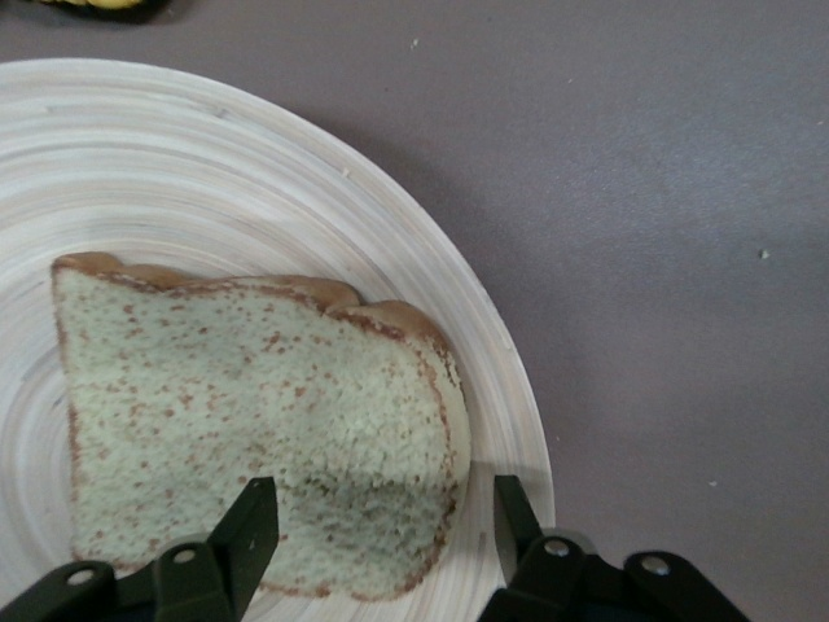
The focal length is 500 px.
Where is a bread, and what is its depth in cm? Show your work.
Pixel: (211, 385)
Edges: (69, 408), (470, 455)
Apparent span = sqrt((470 - 69)^2 + (455 - 408)^2) = 404 px
Real span: about 13.6 cm
Distance from the camera = focal length * real span / apparent span = 500 * 13.6 / 404 = 16.8 cm
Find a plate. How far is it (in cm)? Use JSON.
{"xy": [143, 162], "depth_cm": 15.6}
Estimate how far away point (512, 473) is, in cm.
15.6
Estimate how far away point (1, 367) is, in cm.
18.8
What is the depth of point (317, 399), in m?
0.155
